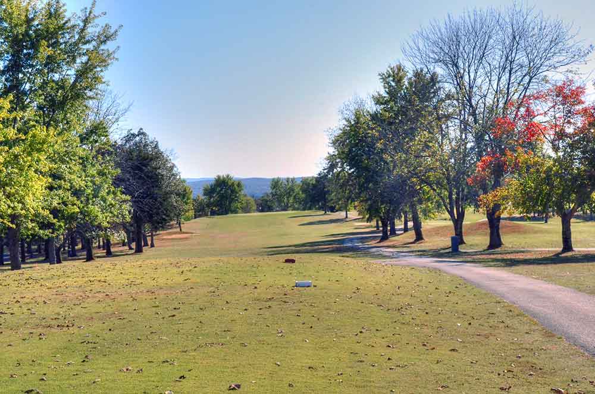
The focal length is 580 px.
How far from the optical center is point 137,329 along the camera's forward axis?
12.1 meters

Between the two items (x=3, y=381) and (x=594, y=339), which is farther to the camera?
(x=594, y=339)

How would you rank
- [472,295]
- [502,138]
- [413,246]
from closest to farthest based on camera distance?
[472,295], [502,138], [413,246]

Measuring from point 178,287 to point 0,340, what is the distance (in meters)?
7.17

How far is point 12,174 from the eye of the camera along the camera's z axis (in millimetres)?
21719

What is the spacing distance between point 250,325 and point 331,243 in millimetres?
44172

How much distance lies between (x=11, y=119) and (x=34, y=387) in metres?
20.4

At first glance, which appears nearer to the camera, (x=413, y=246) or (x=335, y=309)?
(x=335, y=309)

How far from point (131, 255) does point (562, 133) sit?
3723 cm

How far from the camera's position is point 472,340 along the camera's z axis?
11.2m

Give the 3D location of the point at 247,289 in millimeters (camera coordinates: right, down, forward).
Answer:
(-1485, 2765, 17312)

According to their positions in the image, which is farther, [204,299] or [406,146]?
[406,146]

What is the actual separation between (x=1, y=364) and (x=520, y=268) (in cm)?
2074

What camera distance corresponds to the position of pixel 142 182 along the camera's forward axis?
51062mm

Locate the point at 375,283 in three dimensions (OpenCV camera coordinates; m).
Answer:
(2.64, 2.91, 19.58)

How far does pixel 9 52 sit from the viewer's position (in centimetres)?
2845

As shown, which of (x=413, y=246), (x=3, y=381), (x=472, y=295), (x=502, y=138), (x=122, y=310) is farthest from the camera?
(x=413, y=246)

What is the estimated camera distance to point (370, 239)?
195ft

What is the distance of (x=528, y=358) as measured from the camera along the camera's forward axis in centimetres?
978

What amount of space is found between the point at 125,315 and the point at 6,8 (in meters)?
21.1

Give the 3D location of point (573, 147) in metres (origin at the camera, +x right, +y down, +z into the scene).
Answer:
(13.84, -2.46, 29.08)

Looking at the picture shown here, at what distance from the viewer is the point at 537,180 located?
97.3 feet

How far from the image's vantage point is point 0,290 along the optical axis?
18.2 m
